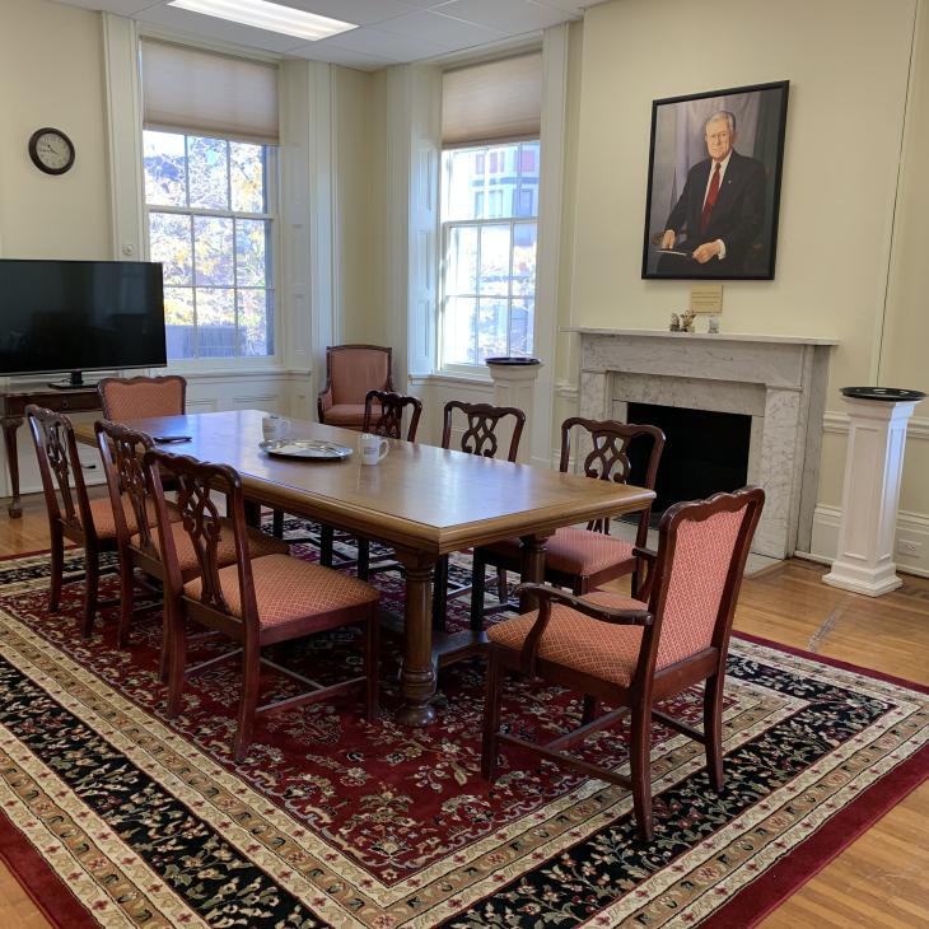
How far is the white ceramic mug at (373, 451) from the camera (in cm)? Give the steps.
Edge pixels: (372, 434), (372, 465)
True size ≈ 11.5 cm
Size in the image = 465 − 434 = 31 px
Focal length ≈ 920 px
Distance = focal length × true size / size in the image = 920 × 11.5 / 31 = 341.3 cm
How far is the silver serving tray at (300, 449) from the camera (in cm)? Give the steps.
Edge pixels: (261, 448), (352, 452)
True size ≈ 35.4 cm
Size in the image = √((352 − 261)² + (452 − 448)²) = 91 px
Distance = focal length × true size / size in the image = 920 × 35.4 / 91 = 357.9 cm
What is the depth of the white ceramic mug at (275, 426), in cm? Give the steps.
Edge pixels: (269, 414), (269, 441)
True size ≈ 11.6 cm
Size in the image = 441 − 414 = 27 px
Distance = focal length × true size / size in the image = 920 × 11.6 / 27 = 395.3 cm
